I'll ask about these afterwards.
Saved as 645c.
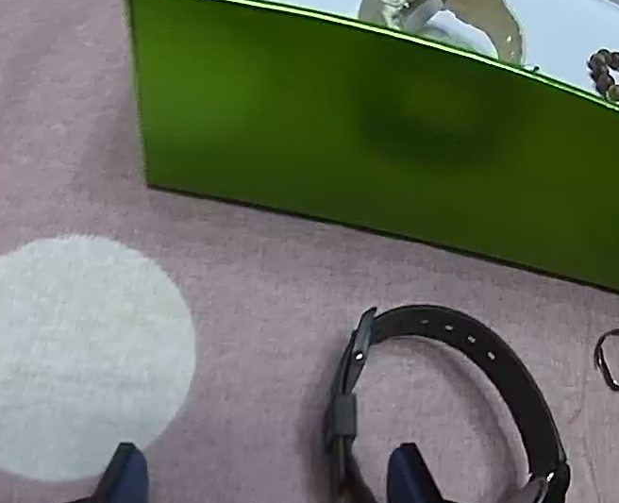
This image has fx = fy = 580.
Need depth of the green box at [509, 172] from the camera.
0.140 m.
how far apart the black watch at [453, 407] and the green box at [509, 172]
0.065 m.
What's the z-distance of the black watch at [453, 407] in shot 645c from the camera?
0.152 m.
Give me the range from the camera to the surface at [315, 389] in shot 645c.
0.148 m.
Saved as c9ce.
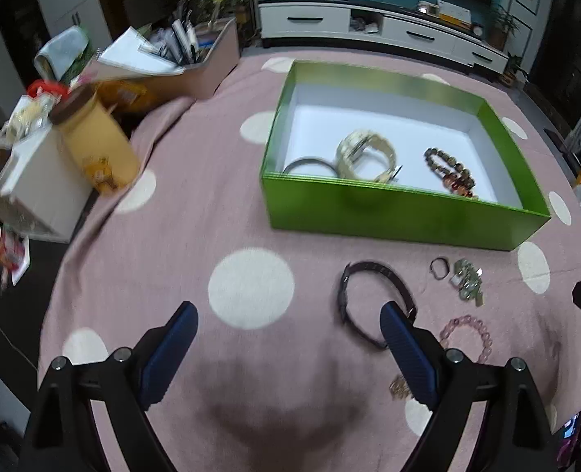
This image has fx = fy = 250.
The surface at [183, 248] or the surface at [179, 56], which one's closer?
The surface at [183, 248].
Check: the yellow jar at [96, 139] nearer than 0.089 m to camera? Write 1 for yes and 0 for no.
0
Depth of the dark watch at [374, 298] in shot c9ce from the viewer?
0.193 m.
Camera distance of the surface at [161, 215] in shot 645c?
0.165 m.
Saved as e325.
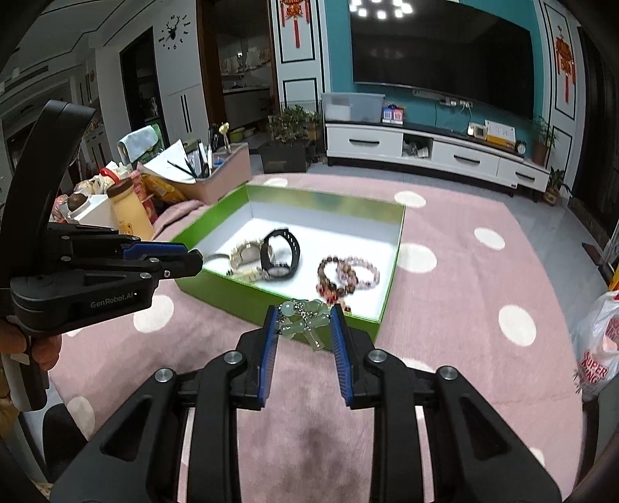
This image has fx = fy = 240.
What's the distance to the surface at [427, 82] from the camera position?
1.350 m.
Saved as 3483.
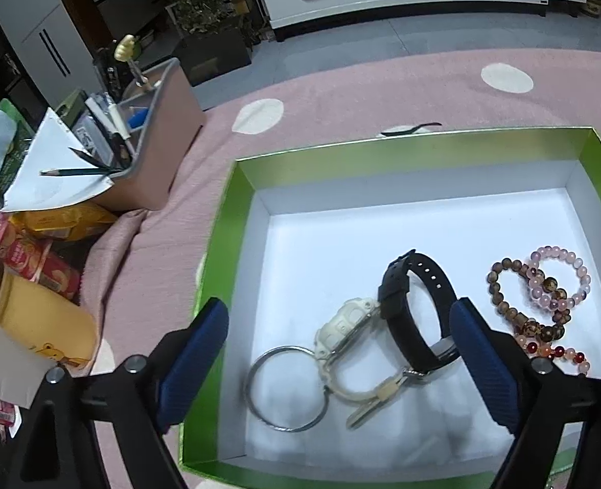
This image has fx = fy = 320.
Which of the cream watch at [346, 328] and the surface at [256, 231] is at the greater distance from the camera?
The surface at [256, 231].
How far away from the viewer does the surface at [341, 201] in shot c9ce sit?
0.176 m.
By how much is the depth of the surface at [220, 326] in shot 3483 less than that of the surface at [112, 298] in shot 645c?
0.040 m.
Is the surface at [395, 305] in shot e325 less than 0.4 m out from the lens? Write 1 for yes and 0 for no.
1
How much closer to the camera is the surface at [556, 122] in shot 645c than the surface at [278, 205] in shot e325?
0.279 m.
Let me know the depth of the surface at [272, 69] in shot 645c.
0.123 m.
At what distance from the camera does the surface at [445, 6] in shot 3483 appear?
1.198 m.
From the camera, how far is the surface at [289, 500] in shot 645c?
0.132 m.
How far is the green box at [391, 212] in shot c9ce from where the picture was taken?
0.178 m.
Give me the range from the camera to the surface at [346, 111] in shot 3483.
0.327 m.
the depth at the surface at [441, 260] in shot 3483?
0.210 m.
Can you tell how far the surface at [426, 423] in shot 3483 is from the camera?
0.160 m.
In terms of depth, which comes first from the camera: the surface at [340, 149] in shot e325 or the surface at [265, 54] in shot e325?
The surface at [340, 149] in shot e325.
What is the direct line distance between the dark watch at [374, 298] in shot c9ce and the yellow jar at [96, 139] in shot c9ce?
0.318 m.
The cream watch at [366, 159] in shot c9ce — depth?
0.264 m.
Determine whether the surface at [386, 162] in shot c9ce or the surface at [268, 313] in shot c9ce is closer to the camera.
The surface at [268, 313] in shot c9ce.
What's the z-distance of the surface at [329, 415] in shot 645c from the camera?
0.129 m.
